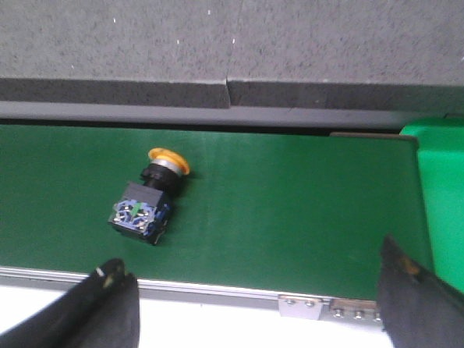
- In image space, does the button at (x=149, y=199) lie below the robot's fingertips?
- no
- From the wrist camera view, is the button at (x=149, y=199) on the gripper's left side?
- yes
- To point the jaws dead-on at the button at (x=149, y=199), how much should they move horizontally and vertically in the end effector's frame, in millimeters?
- left by 80 millimeters; down by 49 millimeters
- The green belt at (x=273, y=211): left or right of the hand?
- right
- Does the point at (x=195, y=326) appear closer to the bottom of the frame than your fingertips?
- yes
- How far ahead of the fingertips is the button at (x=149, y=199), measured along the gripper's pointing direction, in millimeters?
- 174 millimeters
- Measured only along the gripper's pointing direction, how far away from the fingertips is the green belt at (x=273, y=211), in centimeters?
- 19.5 centimeters
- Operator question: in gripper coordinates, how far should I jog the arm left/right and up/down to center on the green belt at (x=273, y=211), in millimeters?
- right by 18 millimeters; down by 69 millimeters
